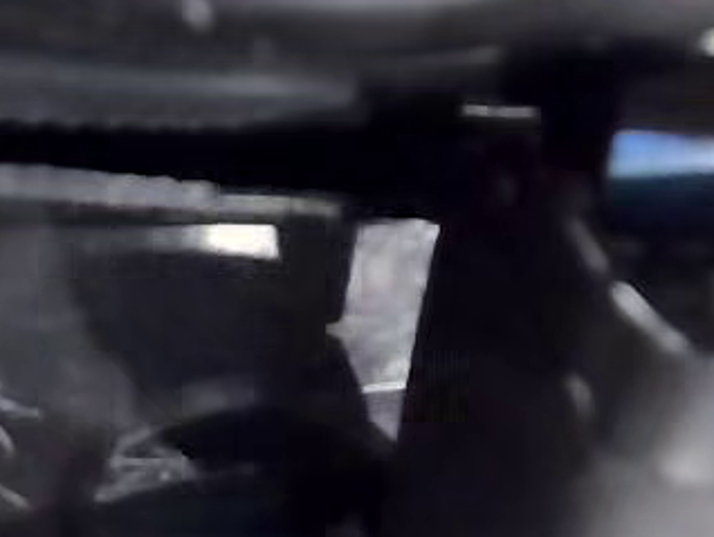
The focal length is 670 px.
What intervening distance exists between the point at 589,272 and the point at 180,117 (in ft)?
0.118

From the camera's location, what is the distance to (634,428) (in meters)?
0.045

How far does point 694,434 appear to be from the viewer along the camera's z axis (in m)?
0.044

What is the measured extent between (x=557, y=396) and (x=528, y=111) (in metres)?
0.025

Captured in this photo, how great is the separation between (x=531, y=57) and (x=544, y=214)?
0.47 inches

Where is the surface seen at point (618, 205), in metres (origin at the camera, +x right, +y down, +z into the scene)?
(0.019, -0.004, 0.050)

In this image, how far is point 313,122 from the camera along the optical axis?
61 mm

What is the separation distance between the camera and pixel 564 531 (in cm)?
5.0

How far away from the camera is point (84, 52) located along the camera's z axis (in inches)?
1.96

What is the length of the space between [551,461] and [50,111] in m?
0.050

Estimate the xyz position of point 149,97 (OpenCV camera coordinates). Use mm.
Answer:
(-17, -14, 55)

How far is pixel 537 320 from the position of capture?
0.170ft

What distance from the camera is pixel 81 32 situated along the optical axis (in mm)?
48

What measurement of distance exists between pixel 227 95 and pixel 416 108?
1.7 centimetres

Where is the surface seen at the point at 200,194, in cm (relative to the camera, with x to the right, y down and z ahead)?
(-1.8, -0.8, 7.6)

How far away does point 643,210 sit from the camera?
1.99 inches

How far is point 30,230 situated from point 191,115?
52mm

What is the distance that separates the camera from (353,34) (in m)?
0.049
